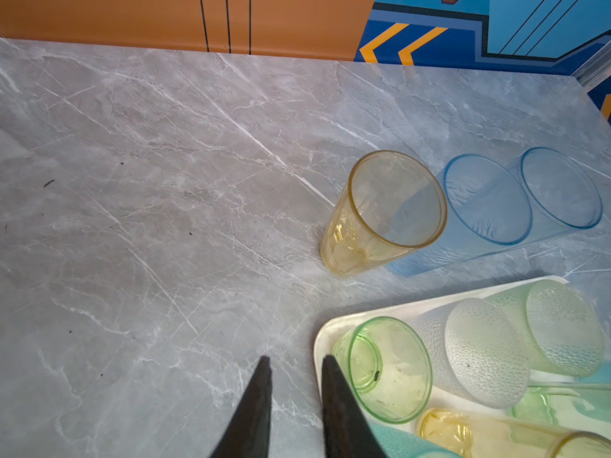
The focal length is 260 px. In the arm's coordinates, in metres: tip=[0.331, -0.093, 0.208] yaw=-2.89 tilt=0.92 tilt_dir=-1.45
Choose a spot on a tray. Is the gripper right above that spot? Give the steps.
Tray: pixel (338, 325)
Going straight down, the gripper lands at: (263, 362)
Offset right in the picture ≈ 0.082 m
Offset up in the picture ≈ 0.035 m
Picture right, in the arm's axes = (cos(yaw), sin(yaw)) = (cos(-2.89), sin(-2.89)) = (-0.969, -0.249)
Picture up, in the arm's axes = (-sin(yaw), cos(yaw)) = (0.249, -0.969)
Move = offset right * picture right + offset up * picture up = 0.082 * (-0.969, -0.249) + 0.035 * (0.249, -0.969) = (-0.071, -0.054) m
Target = tip + move = (0.331, -0.093) + (-0.071, -0.054) = (0.260, -0.147) m
Length of the move = sqrt((-0.071)^2 + (-0.054)^2) = 0.089 m
Lined up (within 0.02 m)? 0.089 >= 0.02, so no
